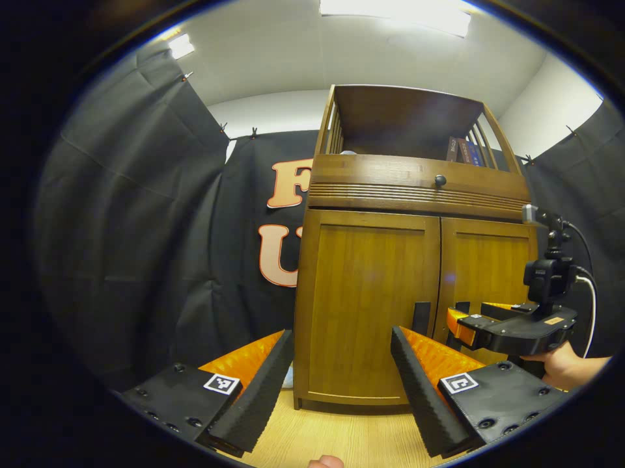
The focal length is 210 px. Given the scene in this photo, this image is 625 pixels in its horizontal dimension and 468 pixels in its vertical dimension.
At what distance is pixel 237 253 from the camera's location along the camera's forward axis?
1.015 meters

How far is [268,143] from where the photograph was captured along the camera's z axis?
1154 millimetres

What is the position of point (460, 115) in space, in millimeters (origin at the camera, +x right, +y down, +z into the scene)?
(559, -549, 537)

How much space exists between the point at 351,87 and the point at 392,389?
1.048 meters

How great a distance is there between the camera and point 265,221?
1.018 metres

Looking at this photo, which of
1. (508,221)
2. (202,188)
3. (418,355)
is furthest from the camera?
(202,188)

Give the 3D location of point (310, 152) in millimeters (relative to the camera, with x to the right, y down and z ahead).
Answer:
(-21, -507, 1063)

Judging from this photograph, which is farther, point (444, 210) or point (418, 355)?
point (444, 210)

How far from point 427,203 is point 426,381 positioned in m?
0.403

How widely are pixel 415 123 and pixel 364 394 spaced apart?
1.050 meters

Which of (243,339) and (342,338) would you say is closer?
(342,338)

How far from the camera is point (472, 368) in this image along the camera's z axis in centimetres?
6.1

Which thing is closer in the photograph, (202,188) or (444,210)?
(444,210)

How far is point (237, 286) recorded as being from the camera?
3.195 feet

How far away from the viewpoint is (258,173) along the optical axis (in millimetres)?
1098

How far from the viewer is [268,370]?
90 millimetres

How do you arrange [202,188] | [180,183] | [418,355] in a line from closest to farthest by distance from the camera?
[418,355] < [180,183] < [202,188]

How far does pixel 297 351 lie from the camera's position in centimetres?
38.2

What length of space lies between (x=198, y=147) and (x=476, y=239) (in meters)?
1.155

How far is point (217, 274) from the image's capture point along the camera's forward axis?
3.060 ft

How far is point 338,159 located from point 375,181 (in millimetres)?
110

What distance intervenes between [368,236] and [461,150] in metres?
0.563

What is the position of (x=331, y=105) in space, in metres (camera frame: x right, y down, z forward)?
(0.046, -0.489, 0.572)
